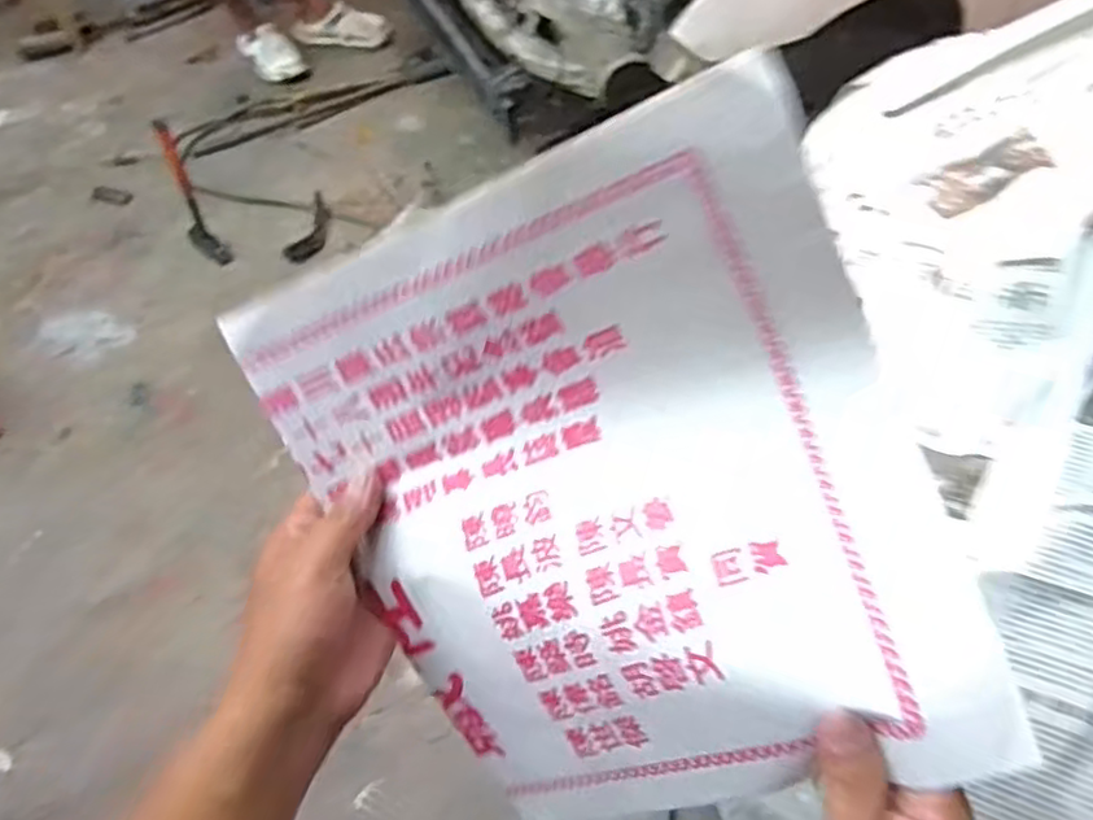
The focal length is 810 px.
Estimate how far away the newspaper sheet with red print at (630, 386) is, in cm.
37.4
